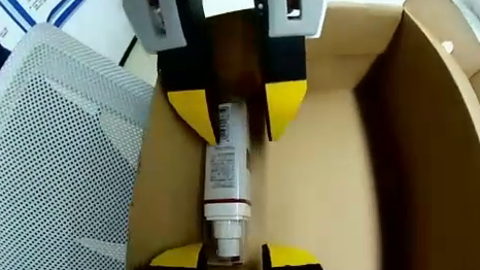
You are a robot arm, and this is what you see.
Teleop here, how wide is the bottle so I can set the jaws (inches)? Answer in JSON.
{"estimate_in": 1.1}
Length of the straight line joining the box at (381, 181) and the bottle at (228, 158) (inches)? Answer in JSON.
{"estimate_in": 4.5}
